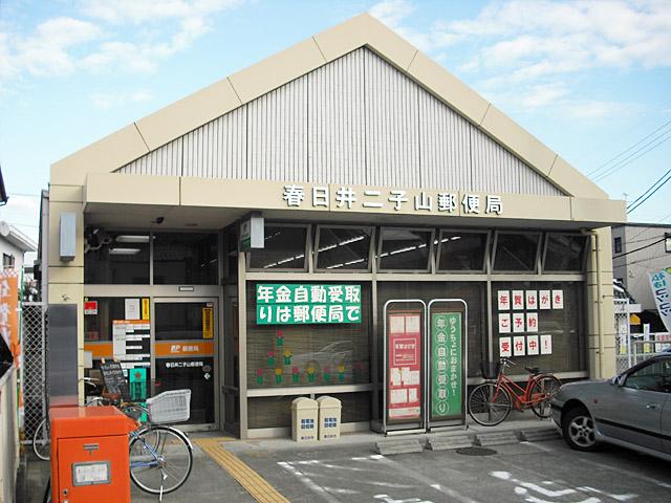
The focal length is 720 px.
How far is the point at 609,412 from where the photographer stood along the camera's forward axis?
383 inches

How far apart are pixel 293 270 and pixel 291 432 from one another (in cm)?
249

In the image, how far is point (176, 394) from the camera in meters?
7.89

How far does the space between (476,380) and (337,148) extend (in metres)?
4.61

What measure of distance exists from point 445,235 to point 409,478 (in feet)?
15.5

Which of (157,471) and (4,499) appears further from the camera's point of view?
(157,471)

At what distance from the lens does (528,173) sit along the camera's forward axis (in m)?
12.5

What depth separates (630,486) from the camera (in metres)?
8.48

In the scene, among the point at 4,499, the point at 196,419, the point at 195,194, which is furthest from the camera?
the point at 196,419

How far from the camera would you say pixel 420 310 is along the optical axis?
1134 cm

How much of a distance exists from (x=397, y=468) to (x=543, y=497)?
6.45ft

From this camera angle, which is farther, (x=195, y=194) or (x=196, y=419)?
(x=196, y=419)

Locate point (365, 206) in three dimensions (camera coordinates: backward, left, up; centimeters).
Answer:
(-1059, -44, 66)

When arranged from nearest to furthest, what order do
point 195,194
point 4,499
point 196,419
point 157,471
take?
point 4,499 → point 157,471 → point 195,194 → point 196,419

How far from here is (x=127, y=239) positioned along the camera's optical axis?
1147cm

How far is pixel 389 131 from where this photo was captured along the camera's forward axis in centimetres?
1163

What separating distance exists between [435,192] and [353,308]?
7.51 ft

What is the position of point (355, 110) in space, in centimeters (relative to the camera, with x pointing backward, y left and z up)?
(-1146, -33, 225)

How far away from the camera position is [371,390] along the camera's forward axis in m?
11.6

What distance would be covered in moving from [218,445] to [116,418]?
13.4ft

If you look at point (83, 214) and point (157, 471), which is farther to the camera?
point (83, 214)

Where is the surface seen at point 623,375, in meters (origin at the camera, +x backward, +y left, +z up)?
(-9.81, -3.94, -1.70)

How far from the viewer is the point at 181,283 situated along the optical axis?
1172 centimetres
